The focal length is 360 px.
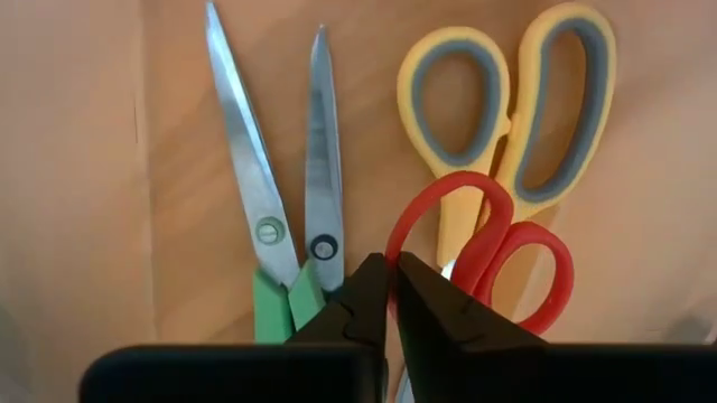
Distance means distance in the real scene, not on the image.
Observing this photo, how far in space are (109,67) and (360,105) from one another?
0.10 m

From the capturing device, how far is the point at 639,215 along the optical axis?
0.542ft

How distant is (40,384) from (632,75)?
0.32 meters

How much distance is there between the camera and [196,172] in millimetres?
150

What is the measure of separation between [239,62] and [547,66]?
11.4 cm

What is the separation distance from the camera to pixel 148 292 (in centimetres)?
17.1

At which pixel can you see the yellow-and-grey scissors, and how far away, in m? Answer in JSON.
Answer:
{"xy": [527, 124], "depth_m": 0.135}

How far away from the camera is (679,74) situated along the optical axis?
0.463 feet

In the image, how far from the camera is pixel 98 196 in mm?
152

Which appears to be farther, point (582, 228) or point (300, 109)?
point (582, 228)

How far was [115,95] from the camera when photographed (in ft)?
0.45

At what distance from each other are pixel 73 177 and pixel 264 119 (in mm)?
85

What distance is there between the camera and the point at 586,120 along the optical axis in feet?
0.46

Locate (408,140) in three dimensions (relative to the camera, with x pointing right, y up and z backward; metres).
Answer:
(0.019, 0.026, -0.147)

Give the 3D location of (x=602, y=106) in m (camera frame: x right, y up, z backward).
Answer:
(0.091, 0.037, -0.135)

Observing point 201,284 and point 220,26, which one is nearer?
point 220,26

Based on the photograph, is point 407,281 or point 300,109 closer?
point 407,281

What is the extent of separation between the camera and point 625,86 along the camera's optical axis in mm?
142
